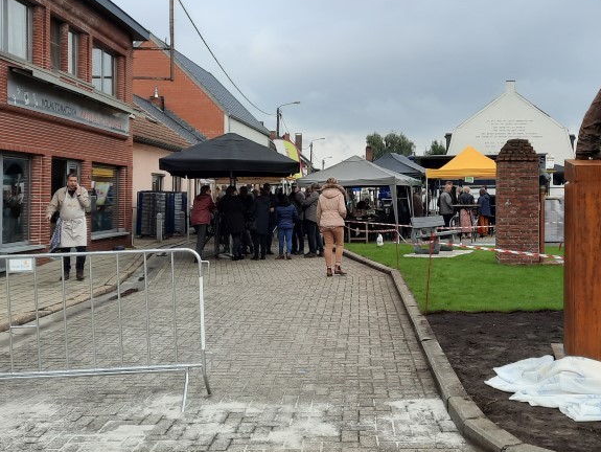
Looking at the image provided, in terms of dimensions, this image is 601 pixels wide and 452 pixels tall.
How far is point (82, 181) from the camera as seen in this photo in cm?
1738

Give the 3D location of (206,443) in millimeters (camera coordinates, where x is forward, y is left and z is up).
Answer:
(4641, 581, -1352)

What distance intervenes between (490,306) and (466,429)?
472 cm

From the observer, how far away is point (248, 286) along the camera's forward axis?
12596 millimetres

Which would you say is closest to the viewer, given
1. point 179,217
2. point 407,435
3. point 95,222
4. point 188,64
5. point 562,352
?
point 407,435

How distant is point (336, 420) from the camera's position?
502cm

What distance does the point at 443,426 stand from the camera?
4.84m

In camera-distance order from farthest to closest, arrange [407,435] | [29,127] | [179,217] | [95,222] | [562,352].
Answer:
[179,217]
[95,222]
[29,127]
[562,352]
[407,435]

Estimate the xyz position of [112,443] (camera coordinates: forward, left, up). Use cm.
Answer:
(470, 117, -136)

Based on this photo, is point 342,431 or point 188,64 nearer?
point 342,431

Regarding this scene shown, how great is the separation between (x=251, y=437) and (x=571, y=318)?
102 inches

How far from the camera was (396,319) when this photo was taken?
899cm

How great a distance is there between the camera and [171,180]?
3072 cm

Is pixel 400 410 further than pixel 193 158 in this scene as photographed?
No

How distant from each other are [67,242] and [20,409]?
22.9 ft

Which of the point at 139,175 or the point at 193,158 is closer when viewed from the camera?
the point at 193,158

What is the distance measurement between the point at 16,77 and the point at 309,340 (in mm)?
8968

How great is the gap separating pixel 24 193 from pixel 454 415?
12.1m

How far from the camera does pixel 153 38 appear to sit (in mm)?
41363

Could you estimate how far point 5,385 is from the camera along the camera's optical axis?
628cm

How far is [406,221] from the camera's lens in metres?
25.4

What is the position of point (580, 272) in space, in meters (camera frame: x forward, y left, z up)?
(5.37, -2.12, -0.35)

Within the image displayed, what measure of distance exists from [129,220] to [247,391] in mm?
15790
